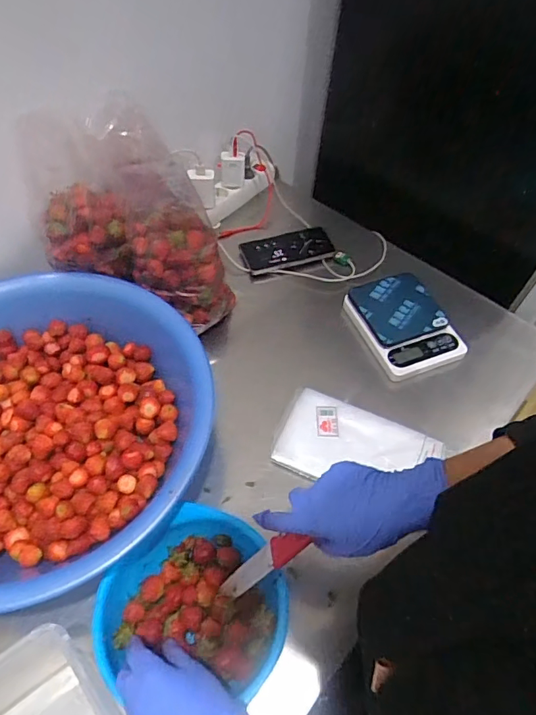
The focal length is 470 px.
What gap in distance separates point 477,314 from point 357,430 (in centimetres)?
32.6

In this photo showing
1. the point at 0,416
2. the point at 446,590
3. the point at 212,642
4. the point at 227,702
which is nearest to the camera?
the point at 227,702

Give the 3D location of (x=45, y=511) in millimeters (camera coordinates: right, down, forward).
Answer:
(-255, 177, 537)

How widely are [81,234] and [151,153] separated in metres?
0.16

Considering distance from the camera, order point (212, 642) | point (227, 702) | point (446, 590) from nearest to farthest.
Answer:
point (227, 702) → point (446, 590) → point (212, 642)

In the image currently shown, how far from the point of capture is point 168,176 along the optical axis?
22.71 inches

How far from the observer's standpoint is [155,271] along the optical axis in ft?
2.13

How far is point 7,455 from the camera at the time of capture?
0.55 m

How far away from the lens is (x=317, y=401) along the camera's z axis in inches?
26.44

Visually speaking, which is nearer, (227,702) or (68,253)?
(227,702)

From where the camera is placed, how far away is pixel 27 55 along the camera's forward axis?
0.66 metres

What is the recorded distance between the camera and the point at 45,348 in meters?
0.66

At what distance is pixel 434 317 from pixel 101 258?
20.25 inches

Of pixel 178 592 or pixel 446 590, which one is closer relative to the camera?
pixel 446 590

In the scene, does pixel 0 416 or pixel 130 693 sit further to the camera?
pixel 0 416

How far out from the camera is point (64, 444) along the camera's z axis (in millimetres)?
566

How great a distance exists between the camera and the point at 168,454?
23.32 inches

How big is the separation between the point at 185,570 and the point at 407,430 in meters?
0.34

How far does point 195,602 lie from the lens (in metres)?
0.49

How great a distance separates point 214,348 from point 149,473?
0.843 ft

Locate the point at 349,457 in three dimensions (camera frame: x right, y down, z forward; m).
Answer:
(0.110, 0.134, 0.628)

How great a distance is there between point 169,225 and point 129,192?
0.07 m

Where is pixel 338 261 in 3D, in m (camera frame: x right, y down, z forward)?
(0.130, -0.176, 0.863)
